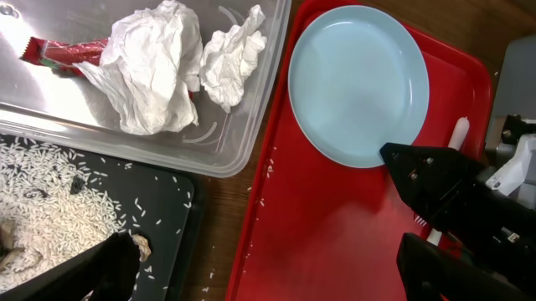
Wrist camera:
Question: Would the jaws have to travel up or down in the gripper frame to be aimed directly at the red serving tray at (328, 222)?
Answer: In the end effector's frame, the vertical direction toward the red serving tray at (328, 222) is down.

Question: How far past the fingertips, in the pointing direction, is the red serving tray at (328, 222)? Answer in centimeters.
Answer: 18 cm ahead.

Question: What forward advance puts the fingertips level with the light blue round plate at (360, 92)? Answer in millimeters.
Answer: About 256 mm.

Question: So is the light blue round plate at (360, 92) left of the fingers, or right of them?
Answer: Right for the light blue round plate at (360, 92).

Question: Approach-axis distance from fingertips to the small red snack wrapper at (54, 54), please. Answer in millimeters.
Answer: The small red snack wrapper at (54, 54) is 166 mm ahead.

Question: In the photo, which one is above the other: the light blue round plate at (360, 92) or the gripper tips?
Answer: The light blue round plate at (360, 92) appears above the gripper tips in the photo.

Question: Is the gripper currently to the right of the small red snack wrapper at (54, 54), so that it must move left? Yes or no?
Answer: Yes.

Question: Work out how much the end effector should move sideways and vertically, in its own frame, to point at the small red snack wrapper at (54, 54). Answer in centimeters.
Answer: To center the small red snack wrapper at (54, 54) on the tool axis, the gripper moves 18 cm left and 5 cm up.

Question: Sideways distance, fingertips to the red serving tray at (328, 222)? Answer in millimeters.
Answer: My estimate is 71 mm right.

